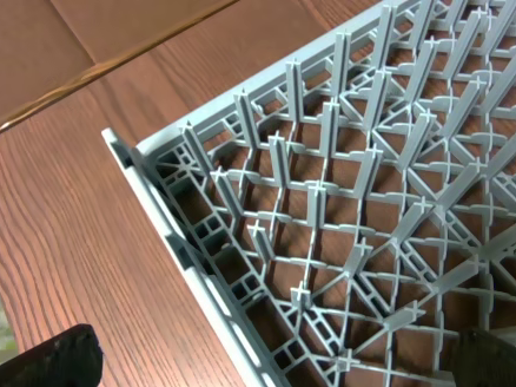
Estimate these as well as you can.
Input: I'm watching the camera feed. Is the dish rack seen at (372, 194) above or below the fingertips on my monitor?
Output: Above.
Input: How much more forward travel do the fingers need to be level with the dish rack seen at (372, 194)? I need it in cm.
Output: Around 26.1 centimetres.
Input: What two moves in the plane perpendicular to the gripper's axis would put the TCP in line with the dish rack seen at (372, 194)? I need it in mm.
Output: Right 94 millimetres and down 70 millimetres.
